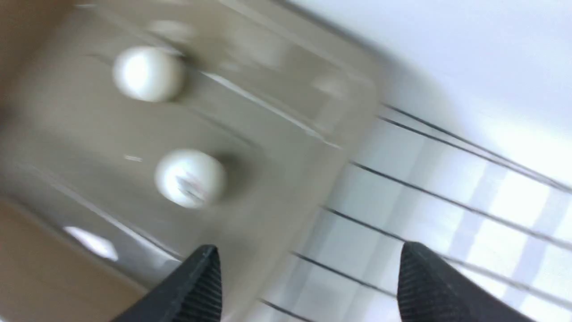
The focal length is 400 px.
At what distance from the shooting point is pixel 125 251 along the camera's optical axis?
301 millimetres

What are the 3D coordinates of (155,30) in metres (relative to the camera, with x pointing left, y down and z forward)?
(0.109, -0.109, 0.321)

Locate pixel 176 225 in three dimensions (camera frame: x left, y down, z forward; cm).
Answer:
(8.8, 4.2, 30.1)

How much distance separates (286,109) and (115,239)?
0.526ft

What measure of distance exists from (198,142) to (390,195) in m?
0.150

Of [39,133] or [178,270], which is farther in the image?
[39,133]

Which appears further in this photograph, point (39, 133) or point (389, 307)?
point (39, 133)

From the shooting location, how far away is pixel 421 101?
0.276 m

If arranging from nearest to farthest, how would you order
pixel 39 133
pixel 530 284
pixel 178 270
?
pixel 178 270, pixel 530 284, pixel 39 133

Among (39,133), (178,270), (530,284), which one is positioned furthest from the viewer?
(39,133)

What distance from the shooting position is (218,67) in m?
0.312

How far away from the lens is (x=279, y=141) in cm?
30.6

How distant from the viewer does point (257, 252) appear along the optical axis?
11.60 inches

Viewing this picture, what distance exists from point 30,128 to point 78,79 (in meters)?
0.054

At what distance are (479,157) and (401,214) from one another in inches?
2.74

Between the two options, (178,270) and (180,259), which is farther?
(180,259)

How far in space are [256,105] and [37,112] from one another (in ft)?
0.578

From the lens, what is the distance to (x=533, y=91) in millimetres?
203

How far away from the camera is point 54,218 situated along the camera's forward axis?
1.016 feet

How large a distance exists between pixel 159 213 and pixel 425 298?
24.6 centimetres

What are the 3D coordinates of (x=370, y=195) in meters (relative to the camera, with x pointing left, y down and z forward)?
(-0.055, 0.020, 0.295)

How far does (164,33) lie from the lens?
1.045 ft

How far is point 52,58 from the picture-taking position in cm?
33.1
